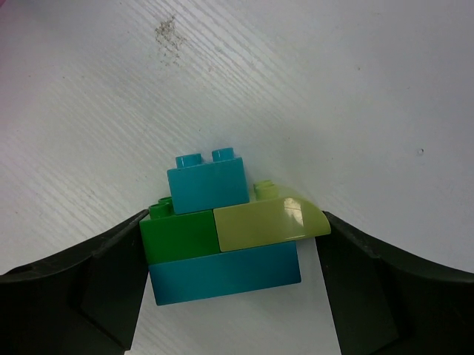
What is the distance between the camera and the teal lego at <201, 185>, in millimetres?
119 millimetres
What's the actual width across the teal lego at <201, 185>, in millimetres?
20 millimetres
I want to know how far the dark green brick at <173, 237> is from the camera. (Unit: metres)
0.121 metres
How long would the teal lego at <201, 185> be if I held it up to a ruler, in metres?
0.031 metres
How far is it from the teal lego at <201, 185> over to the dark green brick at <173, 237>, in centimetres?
2.5 centimetres
